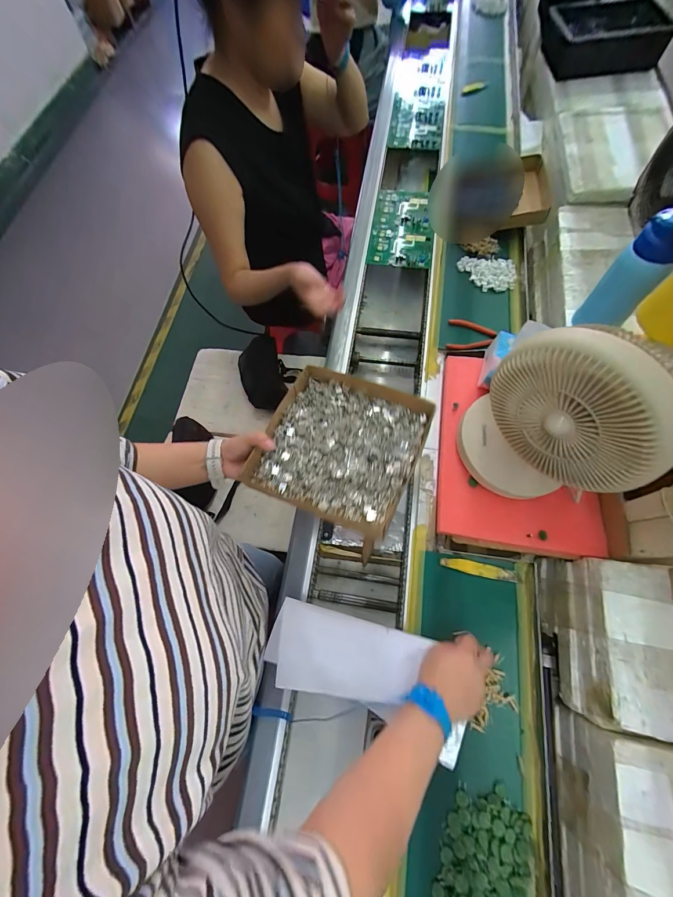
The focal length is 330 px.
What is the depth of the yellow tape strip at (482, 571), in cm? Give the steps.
Endpoints: (440, 560), (516, 578)
Physical size ≈ 13.4 cm
Size in the image = √((516 − 440)² + (578 − 560)²) = 78 px
Distance from the camera = focal length × physical size / size in the image = 330 × 13.4 / 78 = 56.7 cm
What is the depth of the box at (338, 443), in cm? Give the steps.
Endpoints: (273, 415), (411, 475)
Physical size ≈ 22.2 cm
Size in the image = √((411 − 273)² + (475 − 415)²) = 150 px
Distance from the camera = focal length × physical size / size in the image = 330 × 22.2 / 150 = 48.8 cm
